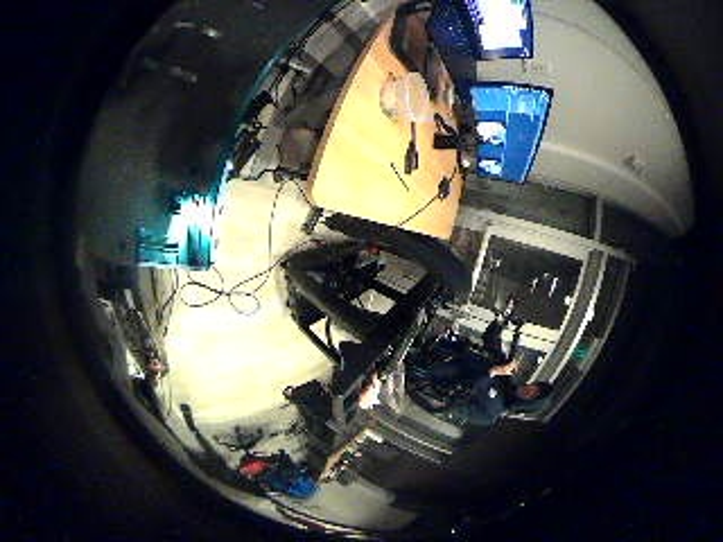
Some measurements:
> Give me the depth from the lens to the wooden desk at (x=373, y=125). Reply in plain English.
The depth is 13.5 in.
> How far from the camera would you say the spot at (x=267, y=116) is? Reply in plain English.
About 27.7 in from the camera.
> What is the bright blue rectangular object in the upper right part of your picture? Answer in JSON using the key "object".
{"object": "screen"}
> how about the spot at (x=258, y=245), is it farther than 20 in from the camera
yes
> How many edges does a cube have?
Twelve edges
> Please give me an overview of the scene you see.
You are looking through a very wide, distorted lens at an indoor workspace that appears turned on its side. There is a light wooden table with small items and cables on it, lit screens beyond it, and dark equipment and loose cables around a pale floor. A person in dark clothing appears to be seated near a window or glass panel toward the lower right.
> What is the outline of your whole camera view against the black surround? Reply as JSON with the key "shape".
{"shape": "roughly circular"}
